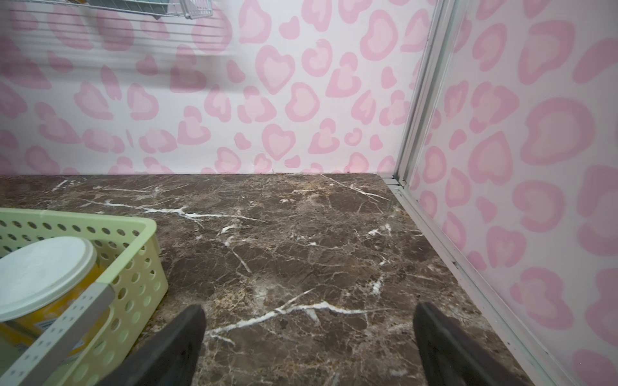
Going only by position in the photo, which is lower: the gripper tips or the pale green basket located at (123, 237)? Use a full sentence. In the photo, the gripper tips appear lower than the pale green basket located at (123, 237).
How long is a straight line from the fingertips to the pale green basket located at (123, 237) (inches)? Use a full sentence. The distance from the fingertips to the pale green basket located at (123, 237) is 8.3 in.
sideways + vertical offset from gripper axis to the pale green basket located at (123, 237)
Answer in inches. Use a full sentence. In the gripper's frame, pointing the fingers straight at the pale green basket located at (123, 237) calls for a shift of 7.0 in left and 1.6 in down.
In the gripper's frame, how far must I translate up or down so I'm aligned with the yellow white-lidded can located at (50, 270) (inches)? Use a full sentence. For the arm to point straight at the yellow white-lidded can located at (50, 270), its up/down shift in the gripper frame is 1.2 in down.
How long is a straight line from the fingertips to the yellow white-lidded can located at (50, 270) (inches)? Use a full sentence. The distance from the fingertips to the yellow white-lidded can located at (50, 270) is 8.0 in.
